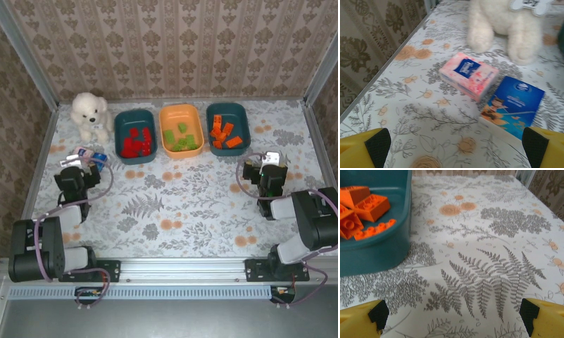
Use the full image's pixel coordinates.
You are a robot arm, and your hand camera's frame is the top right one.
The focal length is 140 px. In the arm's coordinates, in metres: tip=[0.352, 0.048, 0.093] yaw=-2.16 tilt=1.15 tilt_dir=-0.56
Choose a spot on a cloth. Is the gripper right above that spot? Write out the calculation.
Cloth: pixel (452, 147)
Going straight down, the gripper lands at: (460, 158)
Gap right in the image ≈ -0.010 m
Gap up in the image ≈ 0.013 m
Image right, in the arm's axes = (cos(yaw), sin(yaw)) = (cos(-2.16), sin(-2.16)) = (-0.556, -0.831)
Image up, in the arm's axes = (-sin(yaw), cos(yaw)) = (0.831, -0.556)
Move = gap right * image right + gap up * image up = -0.010 * (-0.556, -0.831) + 0.013 * (0.831, -0.556) = (0.016, 0.001) m
Target = tip + move = (0.352, 0.048) + (0.016, 0.001) = (0.368, 0.049) m
Distance to move = sqrt(0.016^2 + 0.001^2) = 0.016 m
Lined up (within 0.02 m)? 0.016 < 0.02, so yes
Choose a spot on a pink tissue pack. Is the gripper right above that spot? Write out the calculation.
Pink tissue pack: pixel (468, 75)
Going straight down, the gripper lands at: (460, 158)
Gap right in the image ≈ 0.017 m
Gap up in the image ≈ 0.098 m
Image right, in the arm's axes = (cos(yaw), sin(yaw)) = (cos(-2.16), sin(-2.16)) = (-0.556, -0.831)
Image up, in the arm's axes = (-sin(yaw), cos(yaw)) = (0.831, -0.556)
Move = gap right * image right + gap up * image up = 0.017 * (-0.556, -0.831) + 0.098 * (0.831, -0.556) = (0.072, -0.069) m
Target = tip + move = (0.352, 0.048) + (0.072, -0.069) = (0.424, -0.021) m
Distance to move = sqrt(0.072^2 + (-0.069)^2) = 0.100 m
Lined up (within 0.02 m)? 0.100 >= 0.02, so no
